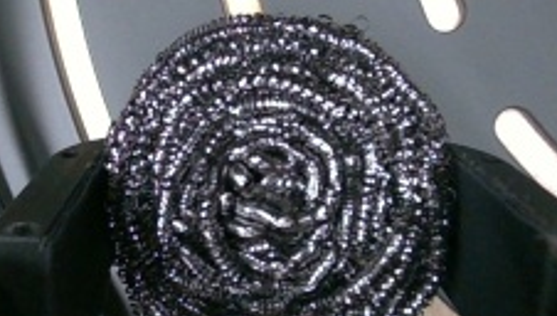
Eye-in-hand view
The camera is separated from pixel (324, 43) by 73 millimetres.
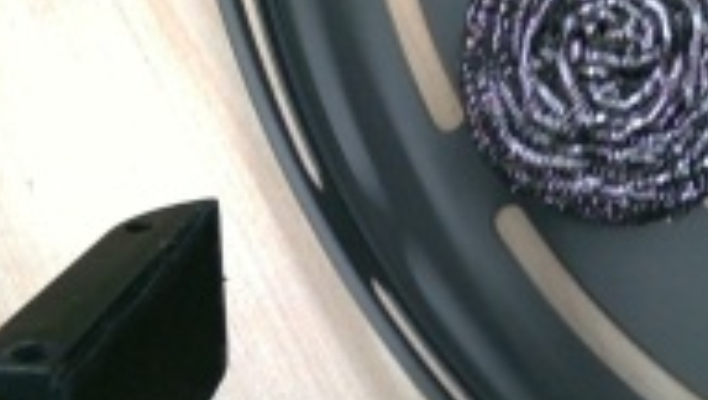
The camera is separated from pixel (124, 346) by 74 millimetres.
